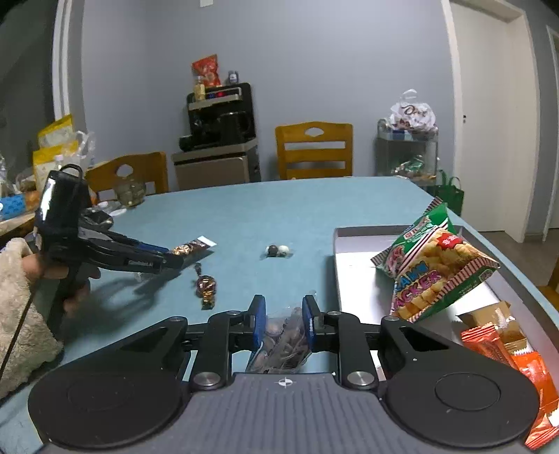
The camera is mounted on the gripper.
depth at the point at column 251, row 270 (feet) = 1.1
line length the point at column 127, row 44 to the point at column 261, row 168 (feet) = 4.2
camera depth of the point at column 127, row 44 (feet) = 3.5
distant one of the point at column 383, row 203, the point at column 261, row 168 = point at column 261, row 168
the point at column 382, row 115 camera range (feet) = 4.5
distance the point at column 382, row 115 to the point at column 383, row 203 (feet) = 3.7
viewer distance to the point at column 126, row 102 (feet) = 4.0
